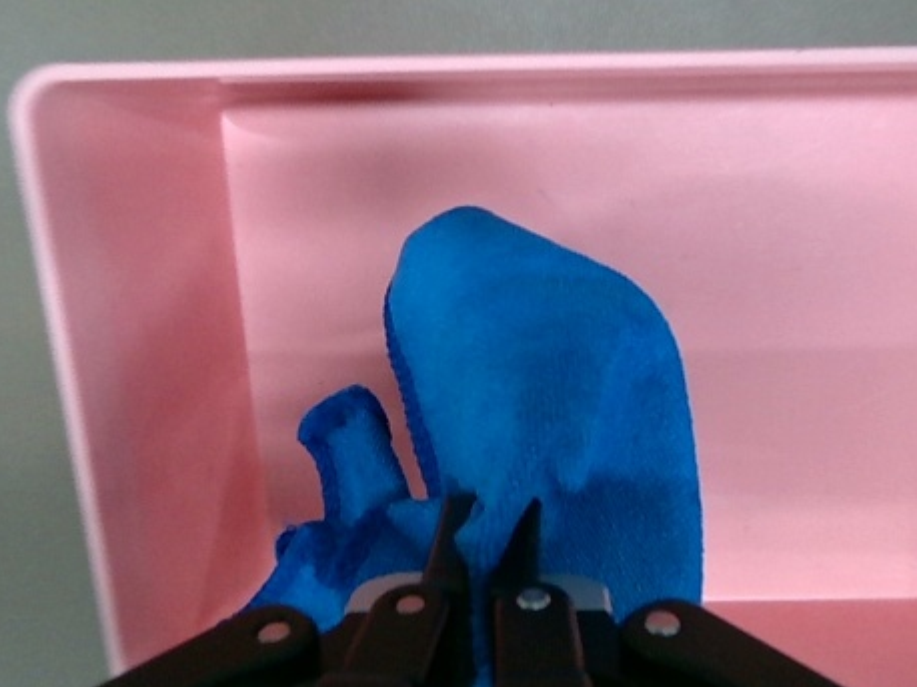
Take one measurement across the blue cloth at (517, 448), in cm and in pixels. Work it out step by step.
Real span ~ 7.4 cm
Endpoints: (475, 601), (572, 250)
Apparent span = sqrt((572 - 475)**2 + (601 - 250)**2) = 364 px
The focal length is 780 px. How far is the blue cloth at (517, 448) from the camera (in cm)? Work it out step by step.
Depth = focal length * real span / apparent span = 780 * 7.4 / 364 = 15.9 cm
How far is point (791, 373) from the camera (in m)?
0.310
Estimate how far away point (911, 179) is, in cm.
29.1
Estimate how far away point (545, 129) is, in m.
0.286
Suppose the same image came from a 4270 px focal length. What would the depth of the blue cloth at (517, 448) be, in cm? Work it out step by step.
Depth = focal length * real span / apparent span = 4270 * 7.4 / 364 = 86.8 cm
